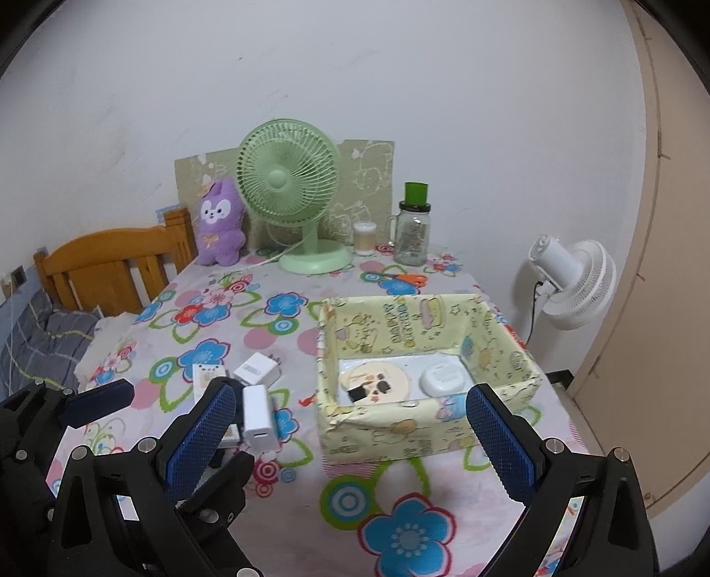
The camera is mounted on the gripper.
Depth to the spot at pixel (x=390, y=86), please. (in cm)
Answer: 55.3
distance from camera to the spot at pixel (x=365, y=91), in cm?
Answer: 56.0
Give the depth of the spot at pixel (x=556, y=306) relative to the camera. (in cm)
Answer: 63.3
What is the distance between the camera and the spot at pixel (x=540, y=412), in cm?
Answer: 26.6
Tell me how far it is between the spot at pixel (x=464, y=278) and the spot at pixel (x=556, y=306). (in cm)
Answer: 33.7
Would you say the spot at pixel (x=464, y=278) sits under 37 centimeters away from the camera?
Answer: Nope
